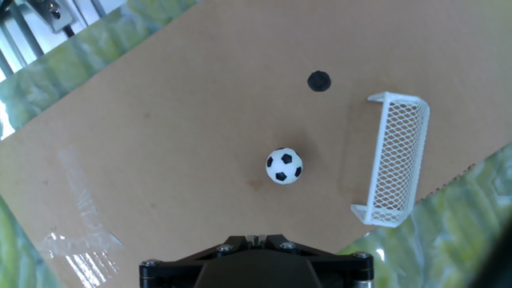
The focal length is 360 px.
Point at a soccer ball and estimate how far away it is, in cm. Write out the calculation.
Position in the image: (283, 160)
Endpoints: (266, 166), (302, 166)
Size in the image = 302 - 266 = 36 px
True size ≈ 3.3 cm
Distance from the camera = focal length × true size / size in the image = 360 × 3.3 / 36 = 33.0 cm
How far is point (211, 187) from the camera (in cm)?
37.8
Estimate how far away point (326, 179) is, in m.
0.371
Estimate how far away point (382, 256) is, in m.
0.379
